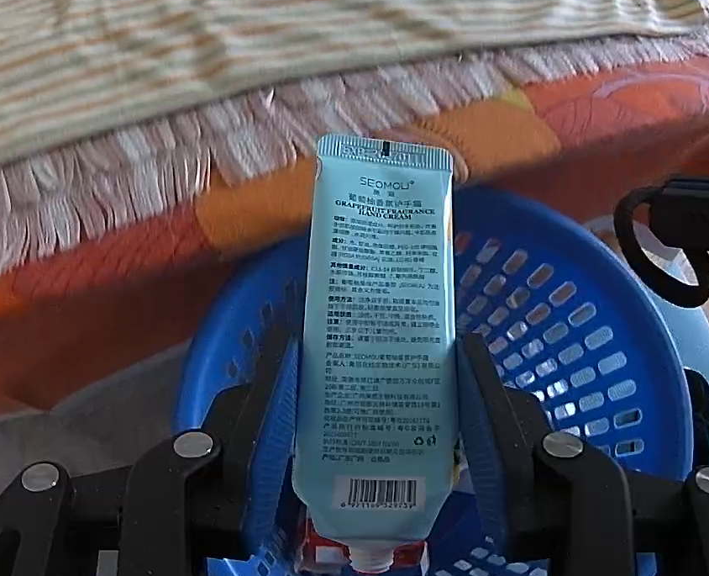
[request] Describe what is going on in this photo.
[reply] A black gripper with blue pads is holding a light blue tube of hand cream above a blue plastic basket. Behind it is a surface covered with an orange patterned cloth and a striped cloth with a fringed edge. A black object with a loop is partly visible on the right.
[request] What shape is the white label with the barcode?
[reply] Rectangular.
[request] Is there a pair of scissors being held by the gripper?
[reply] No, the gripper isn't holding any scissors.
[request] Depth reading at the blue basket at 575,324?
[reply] 295 millimeters
